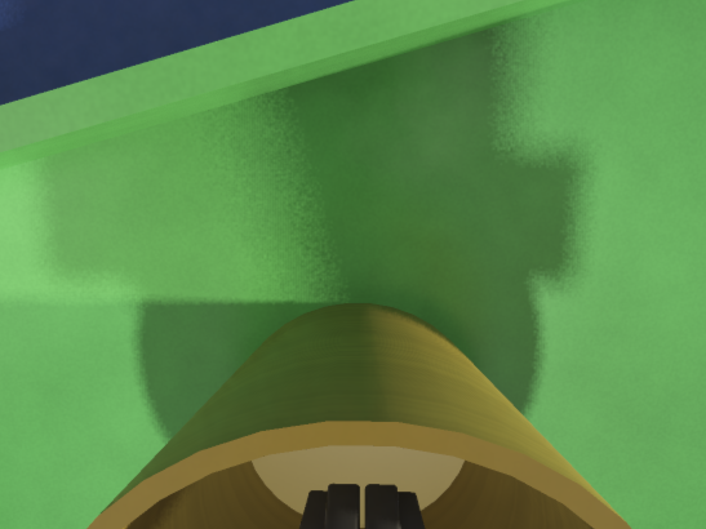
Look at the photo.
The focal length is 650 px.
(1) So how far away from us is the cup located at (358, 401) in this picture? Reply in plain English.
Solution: Estimated at 7.9 cm.
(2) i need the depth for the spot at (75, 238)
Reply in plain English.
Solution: It's 14.7 cm away.
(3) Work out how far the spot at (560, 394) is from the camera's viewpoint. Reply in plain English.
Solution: The camera is 15.7 cm from the spot at (560, 394).
